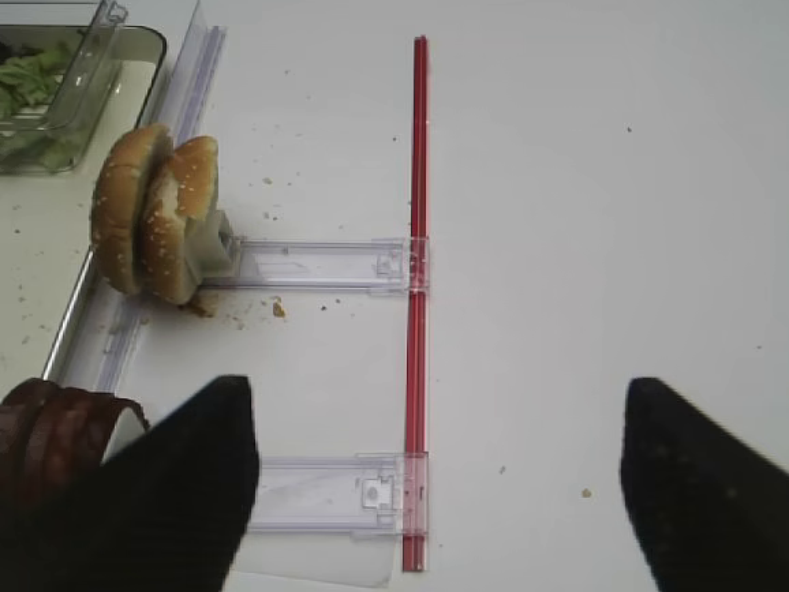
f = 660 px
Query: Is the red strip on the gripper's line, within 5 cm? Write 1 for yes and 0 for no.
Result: 0
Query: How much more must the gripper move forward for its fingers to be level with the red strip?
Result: In the gripper's forward direction, the gap from the tips to the red strip measures 23.8 cm.
